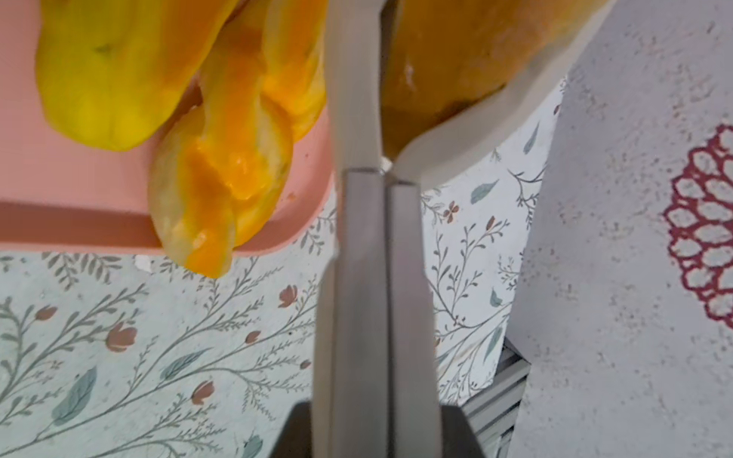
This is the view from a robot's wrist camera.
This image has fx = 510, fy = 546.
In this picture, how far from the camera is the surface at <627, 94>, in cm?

I'd estimate 41.8 cm.

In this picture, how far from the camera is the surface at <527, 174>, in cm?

I'd estimate 39.7 cm.

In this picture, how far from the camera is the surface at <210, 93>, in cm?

I'd estimate 17.2 cm.

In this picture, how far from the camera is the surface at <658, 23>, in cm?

I'd estimate 38.9 cm.

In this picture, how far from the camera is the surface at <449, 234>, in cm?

I'd estimate 35.6 cm.

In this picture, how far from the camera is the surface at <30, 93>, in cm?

I'd estimate 16.0 cm.

